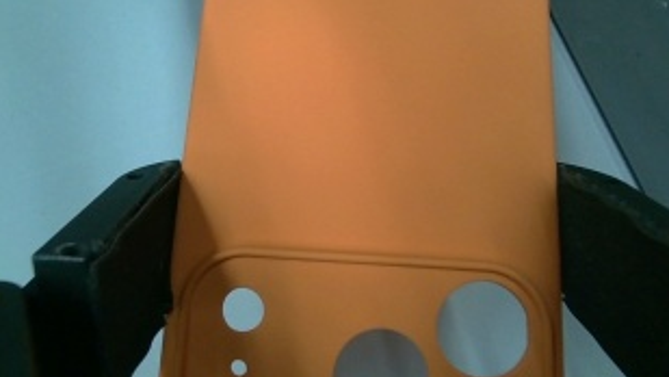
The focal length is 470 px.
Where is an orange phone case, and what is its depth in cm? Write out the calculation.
Location: (369, 202)
Edge pixels: (187, 151), (553, 151)
Span in pixels = 553 - 187 = 366 px
True span: about 6.3 cm
Depth = focal length * true span / span in pixels = 470 * 6.3 / 366 = 8.1 cm
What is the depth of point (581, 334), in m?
0.132
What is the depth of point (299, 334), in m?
0.074
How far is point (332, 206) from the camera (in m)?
0.079
